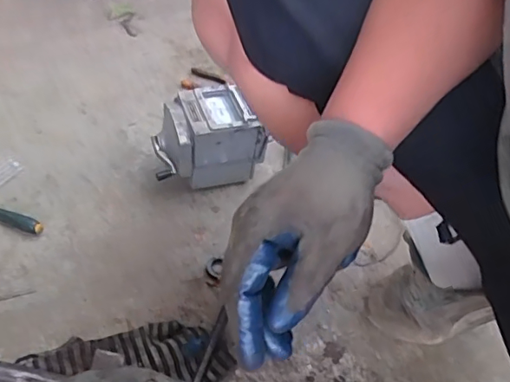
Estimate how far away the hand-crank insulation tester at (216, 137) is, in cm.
84.4
